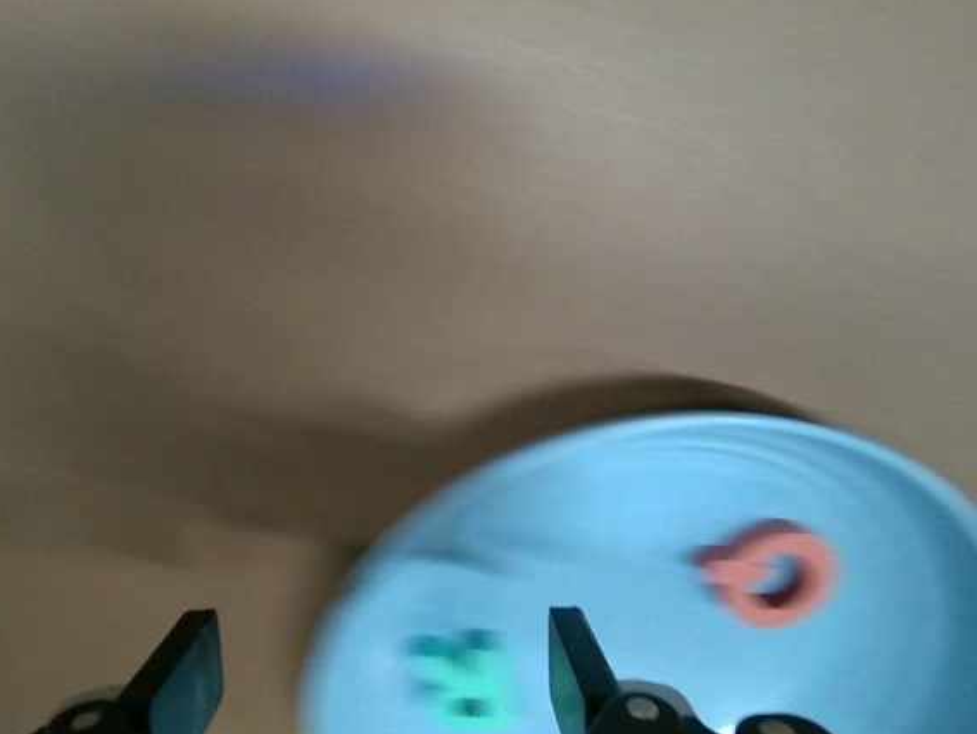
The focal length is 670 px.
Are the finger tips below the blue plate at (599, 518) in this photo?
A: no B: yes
B
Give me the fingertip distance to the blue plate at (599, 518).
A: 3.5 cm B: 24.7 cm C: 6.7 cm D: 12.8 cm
C
